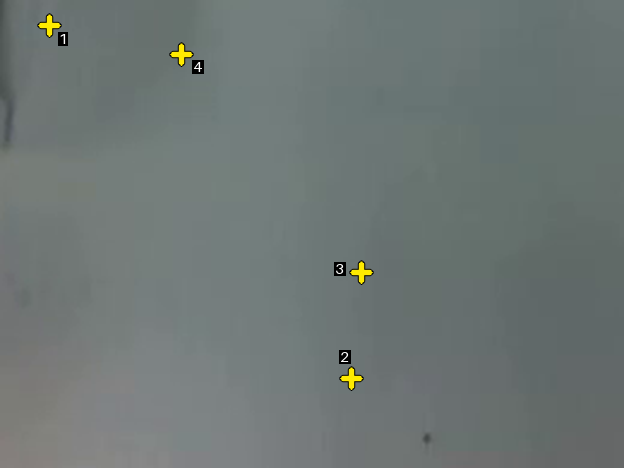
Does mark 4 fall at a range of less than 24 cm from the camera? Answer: no
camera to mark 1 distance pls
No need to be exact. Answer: 42 cm
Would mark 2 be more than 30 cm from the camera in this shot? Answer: yes
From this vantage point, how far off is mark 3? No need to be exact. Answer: 39 cm
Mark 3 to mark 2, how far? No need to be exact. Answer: 3 cm
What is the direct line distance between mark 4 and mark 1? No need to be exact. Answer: 4 cm
